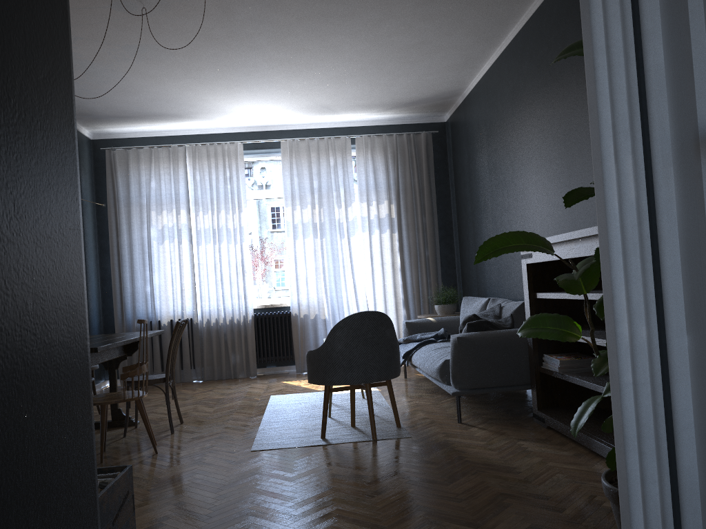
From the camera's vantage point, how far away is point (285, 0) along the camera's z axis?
4273mm

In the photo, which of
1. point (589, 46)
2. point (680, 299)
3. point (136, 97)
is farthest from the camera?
point (136, 97)

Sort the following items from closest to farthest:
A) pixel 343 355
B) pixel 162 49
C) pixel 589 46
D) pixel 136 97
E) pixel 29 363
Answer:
pixel 589 46 < pixel 29 363 < pixel 343 355 < pixel 162 49 < pixel 136 97

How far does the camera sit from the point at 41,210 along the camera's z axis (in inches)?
60.9

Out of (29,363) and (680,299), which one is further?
(29,363)

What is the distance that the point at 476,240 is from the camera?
21.6 ft

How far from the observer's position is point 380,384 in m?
4.10

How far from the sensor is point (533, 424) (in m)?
3.93

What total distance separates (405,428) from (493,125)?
311 cm

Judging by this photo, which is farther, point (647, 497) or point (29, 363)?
point (29, 363)

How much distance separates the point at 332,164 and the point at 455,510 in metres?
5.32

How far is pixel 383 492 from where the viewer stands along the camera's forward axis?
9.32 ft

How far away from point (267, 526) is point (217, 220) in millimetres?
5076

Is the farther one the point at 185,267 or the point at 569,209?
the point at 185,267

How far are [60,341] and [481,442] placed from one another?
8.62 feet

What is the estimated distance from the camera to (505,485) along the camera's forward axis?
2.82 m

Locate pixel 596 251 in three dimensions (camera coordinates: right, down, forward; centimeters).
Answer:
(73, -7, 185)

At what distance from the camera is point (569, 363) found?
11.8 ft

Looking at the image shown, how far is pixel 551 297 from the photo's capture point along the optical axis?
367cm

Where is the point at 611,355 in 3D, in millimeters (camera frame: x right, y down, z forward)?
(323, 102, 763)

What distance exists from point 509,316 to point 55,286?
3.46 metres

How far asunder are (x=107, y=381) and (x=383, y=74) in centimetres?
469

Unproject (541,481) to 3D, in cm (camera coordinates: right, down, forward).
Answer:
(88, 96, 284)
